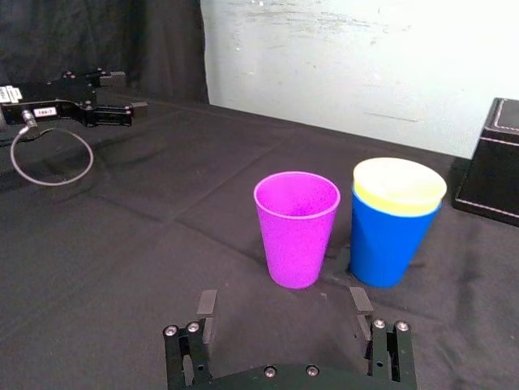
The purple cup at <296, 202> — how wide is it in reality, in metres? 0.055
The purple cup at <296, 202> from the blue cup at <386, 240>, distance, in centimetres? 8.0
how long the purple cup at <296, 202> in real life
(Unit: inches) 3.7
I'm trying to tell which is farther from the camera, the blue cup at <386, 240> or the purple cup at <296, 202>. purple cup
